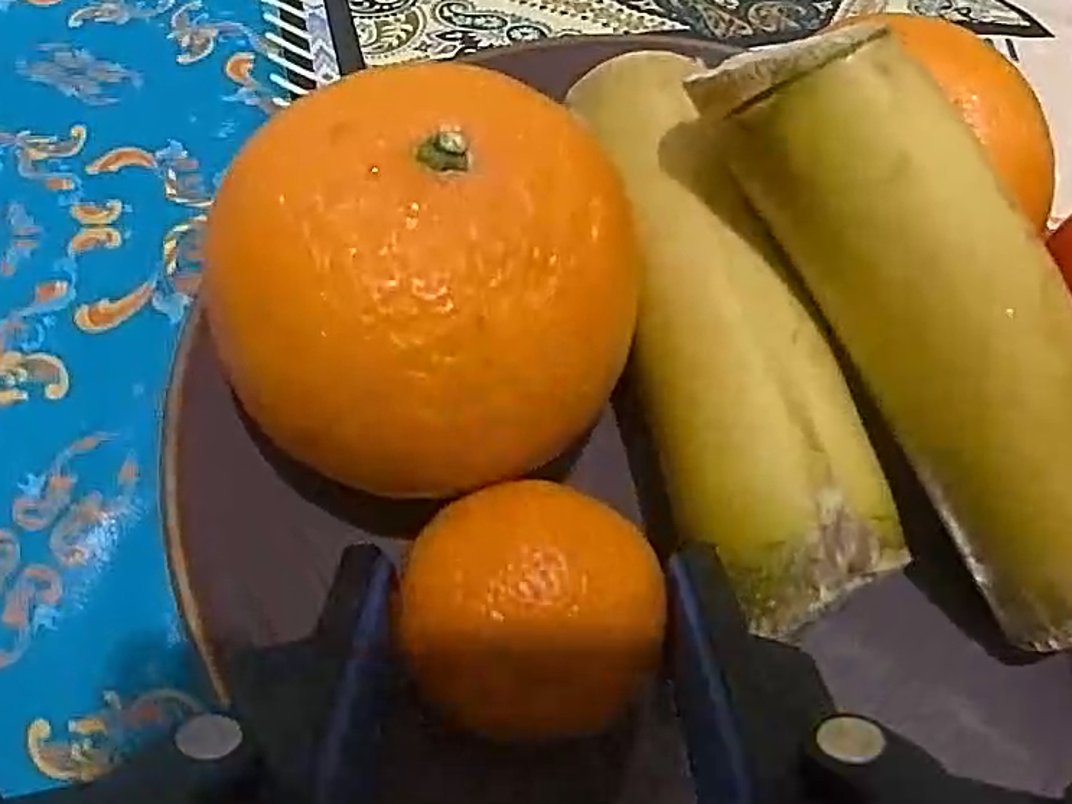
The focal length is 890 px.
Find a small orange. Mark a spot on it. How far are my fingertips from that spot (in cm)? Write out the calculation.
Where the fingertips would meet: pixel (537, 578), depth ≈ 13.1 cm
Small orange: pixel (530, 591), depth ≈ 10.4 cm
Ahead = object depth - fingertip depth = 10.4 - 13.1 = -2.7 cm
Right of the fingertips ≈ -0.1 cm
Down from the fingertips ≈ -0.5 cm
Distance = sqrt(ahead^2 + right^2 + down^2) = sqrt((-2.7)^2 + (-0.1)^2 + (-0.5)^2) = 2.7 cm
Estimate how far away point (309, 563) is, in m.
0.134
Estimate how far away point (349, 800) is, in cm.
7.6
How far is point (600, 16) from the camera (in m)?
0.243
